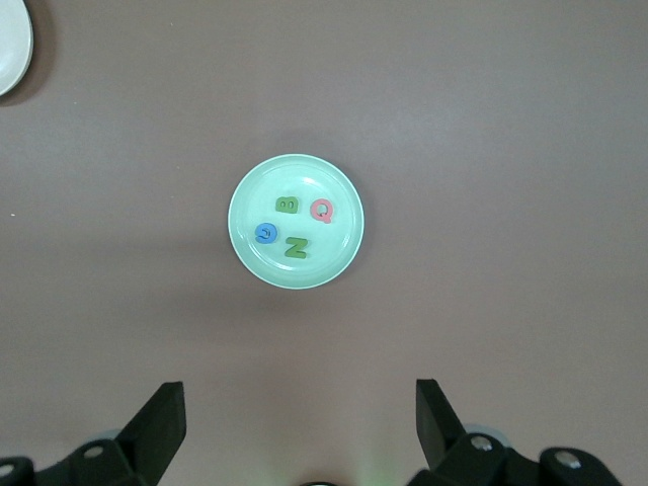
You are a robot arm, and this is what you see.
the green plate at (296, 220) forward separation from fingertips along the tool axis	17.2 inches.
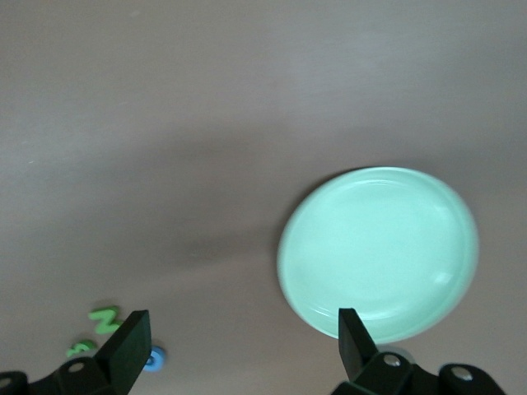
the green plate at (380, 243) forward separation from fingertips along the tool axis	7.1 inches.
